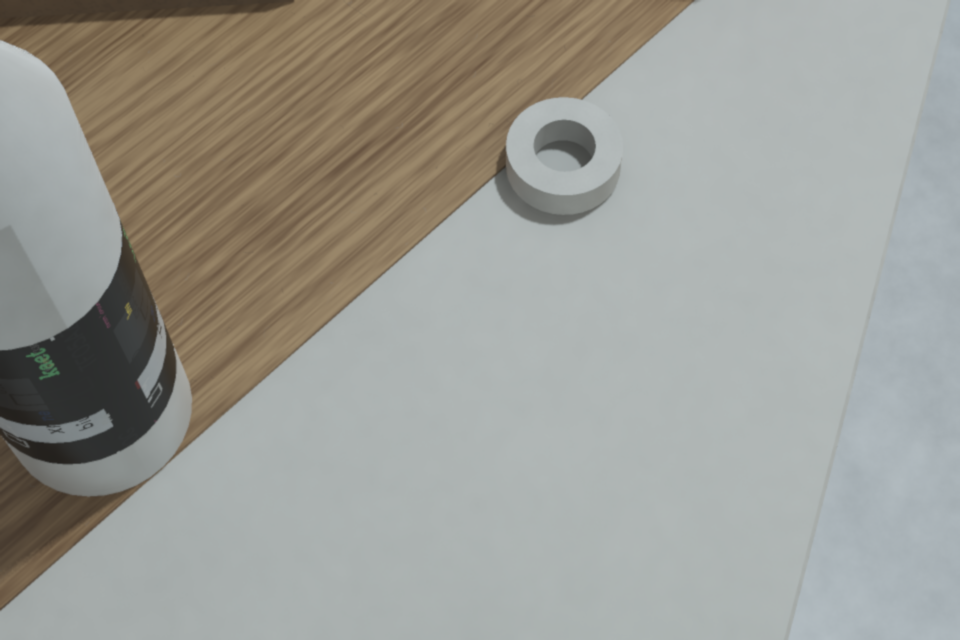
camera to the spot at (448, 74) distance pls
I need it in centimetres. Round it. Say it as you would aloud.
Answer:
Eighty-two centimetres.
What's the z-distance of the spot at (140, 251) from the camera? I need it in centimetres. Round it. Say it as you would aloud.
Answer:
Seventy-eight centimetres.
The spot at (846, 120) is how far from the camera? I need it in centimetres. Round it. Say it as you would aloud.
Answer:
Eighty-one centimetres.
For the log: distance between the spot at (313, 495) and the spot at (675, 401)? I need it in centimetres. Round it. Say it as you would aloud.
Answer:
Eighteen centimetres.
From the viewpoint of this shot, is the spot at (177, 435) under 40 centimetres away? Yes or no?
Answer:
No.
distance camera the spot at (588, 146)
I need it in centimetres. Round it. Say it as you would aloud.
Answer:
Eighty centimetres.
